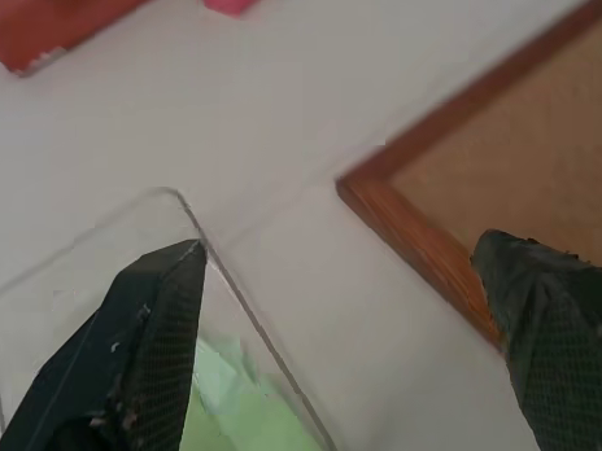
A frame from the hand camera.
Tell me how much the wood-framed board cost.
Can't tell from the photo
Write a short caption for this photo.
Gripper above a cluttered pale surface
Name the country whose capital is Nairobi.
Kenya
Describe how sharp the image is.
Soft and somewhat blurry
Camera distance of the point at 257,449? (in millimetres)
196
Depth to point 334,367, please. (in millimetres)
220
Of point 103,48 and point 541,443, which sits deeper in the scene?
point 103,48
